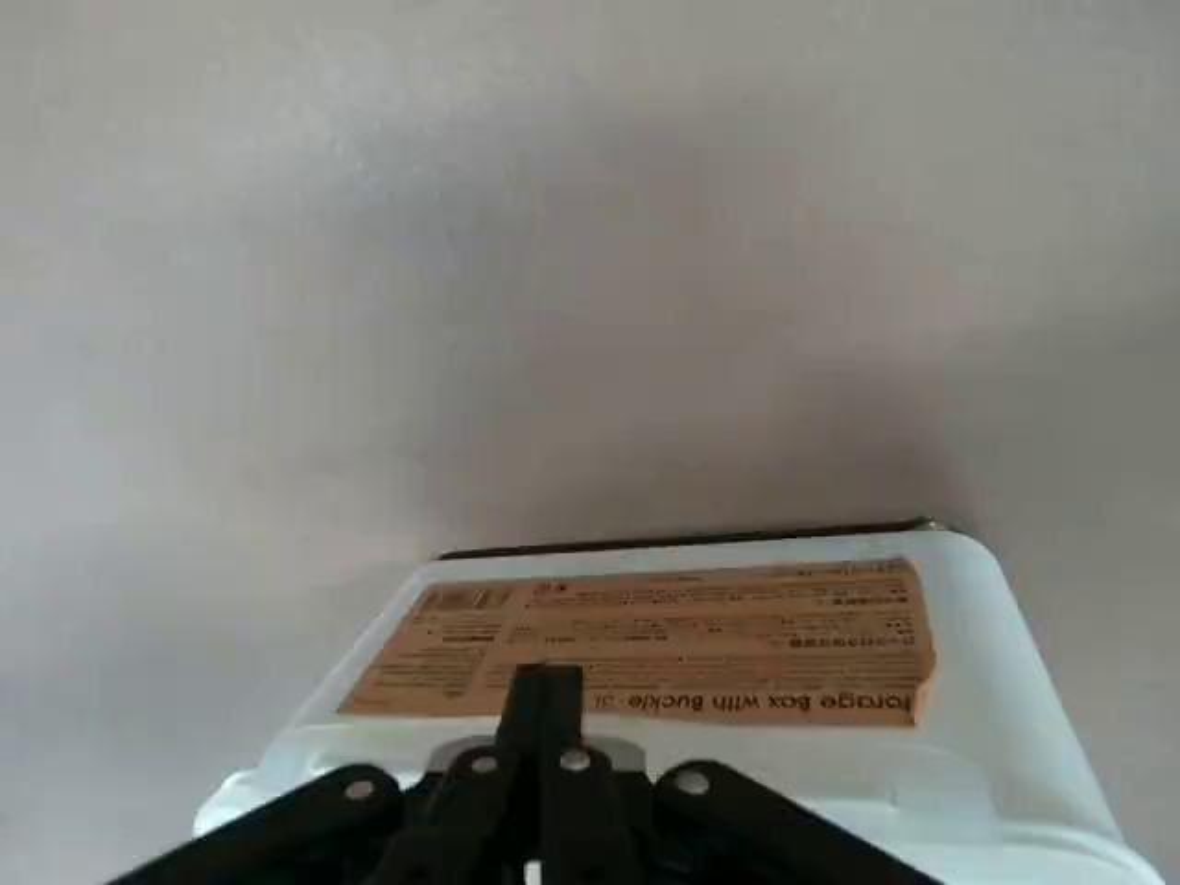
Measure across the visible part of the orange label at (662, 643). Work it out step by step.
Physical size ≈ 15.1 cm
Opposite edges: (388, 643), (932, 643)
Size in the image = 932 − 388 = 544 px
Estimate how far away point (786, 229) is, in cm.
18.3
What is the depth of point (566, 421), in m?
0.227
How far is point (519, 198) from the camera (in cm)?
19.7
